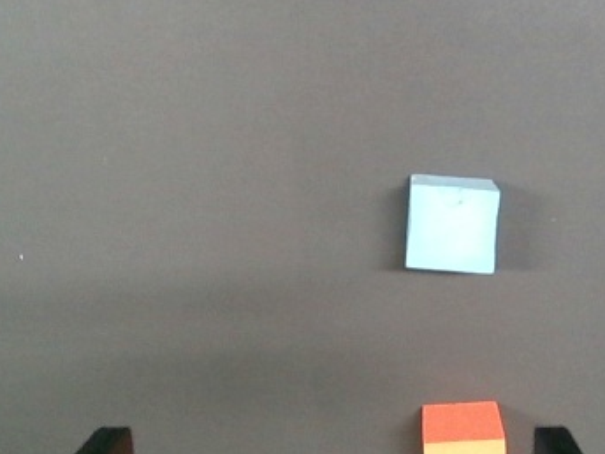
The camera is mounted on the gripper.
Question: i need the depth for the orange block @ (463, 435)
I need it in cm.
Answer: 51.1 cm

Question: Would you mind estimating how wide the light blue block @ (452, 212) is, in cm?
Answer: 6.2 cm

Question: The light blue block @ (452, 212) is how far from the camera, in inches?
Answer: 18.9 in

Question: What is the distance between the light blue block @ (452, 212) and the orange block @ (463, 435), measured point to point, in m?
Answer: 0.172 m

